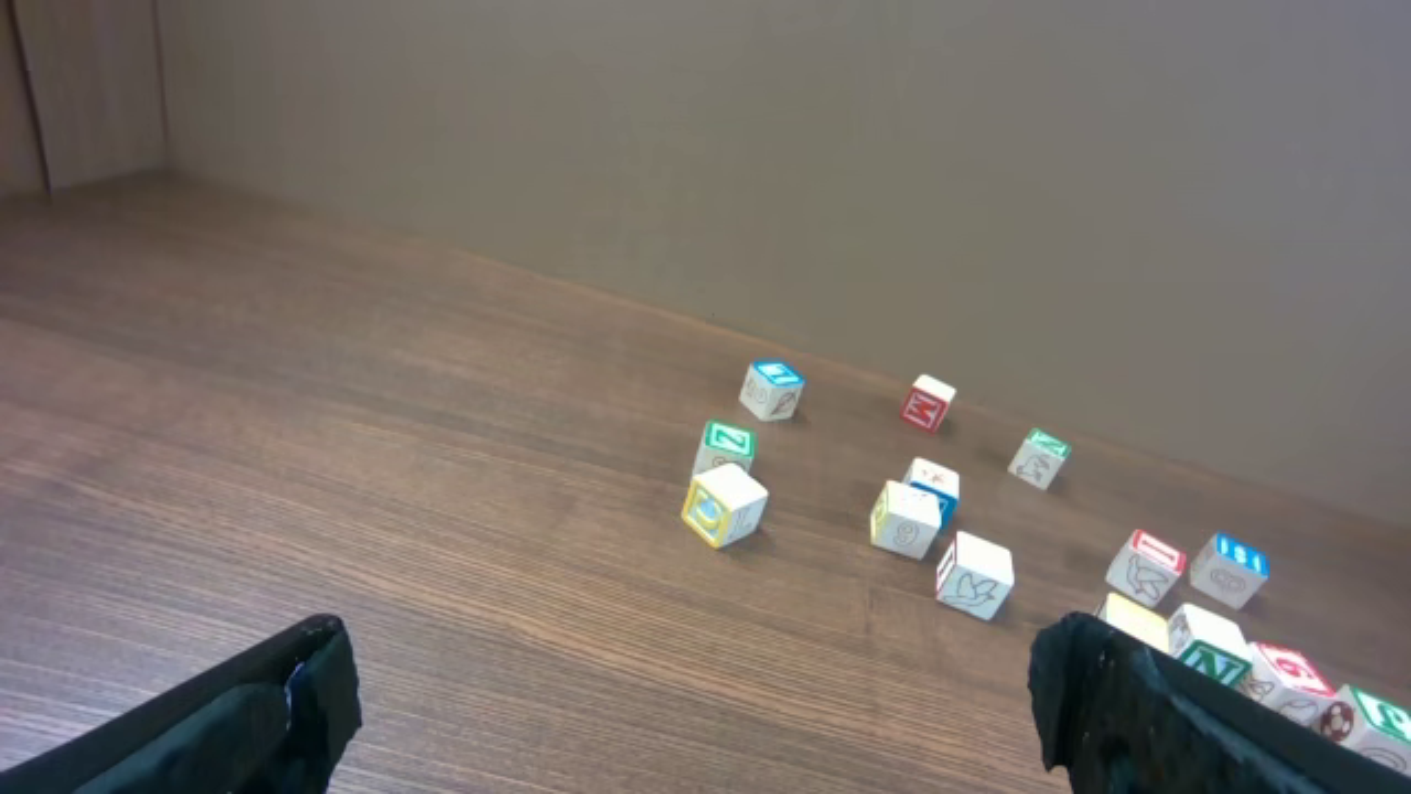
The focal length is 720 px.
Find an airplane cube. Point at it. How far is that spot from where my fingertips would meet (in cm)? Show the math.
Where the fingertips would meet: at (701, 652), depth ≈ 9.5 cm
Airplane cube: at (977, 565), depth ≈ 37.4 cm
Forward = object depth - fingertip depth = 37.4 - 9.5 = 27.9 cm
Right of the fingertips ≈ 14.2 cm
Down from the fingertips ≈ 5.4 cm
Total distance = √(forward² + right² + down²) = √(27.9² + 14.2² + 5.4²) = 31.8 cm
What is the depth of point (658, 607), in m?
0.333
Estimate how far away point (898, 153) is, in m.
0.548
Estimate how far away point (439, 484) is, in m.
0.366
